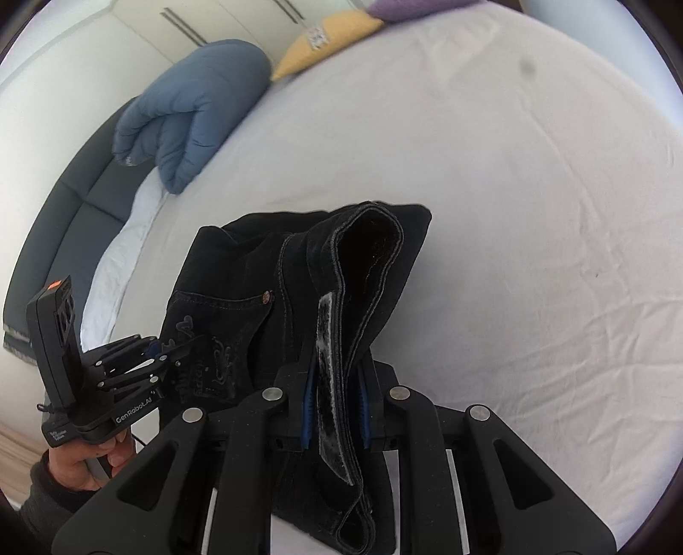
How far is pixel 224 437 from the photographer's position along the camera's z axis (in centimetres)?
6.0

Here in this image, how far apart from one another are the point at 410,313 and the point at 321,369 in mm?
121

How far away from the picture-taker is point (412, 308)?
7.80 inches

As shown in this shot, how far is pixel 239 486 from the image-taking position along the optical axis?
0.041 meters

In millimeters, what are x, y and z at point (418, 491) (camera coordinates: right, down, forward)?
(16, 44, 42)

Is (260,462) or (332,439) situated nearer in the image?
(260,462)

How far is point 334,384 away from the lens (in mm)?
86

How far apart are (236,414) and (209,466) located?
0.019 metres

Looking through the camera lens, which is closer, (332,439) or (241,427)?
(241,427)

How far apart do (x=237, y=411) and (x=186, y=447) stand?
0.020 m

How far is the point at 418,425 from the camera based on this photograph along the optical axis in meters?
0.062

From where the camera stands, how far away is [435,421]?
63 millimetres

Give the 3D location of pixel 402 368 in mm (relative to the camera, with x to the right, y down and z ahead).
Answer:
(43, 61, 183)

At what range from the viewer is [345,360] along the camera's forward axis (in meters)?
0.094

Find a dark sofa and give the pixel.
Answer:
[46,238]

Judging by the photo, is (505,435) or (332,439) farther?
(332,439)

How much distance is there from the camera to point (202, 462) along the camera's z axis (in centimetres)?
5.2

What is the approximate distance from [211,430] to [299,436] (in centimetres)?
2.7
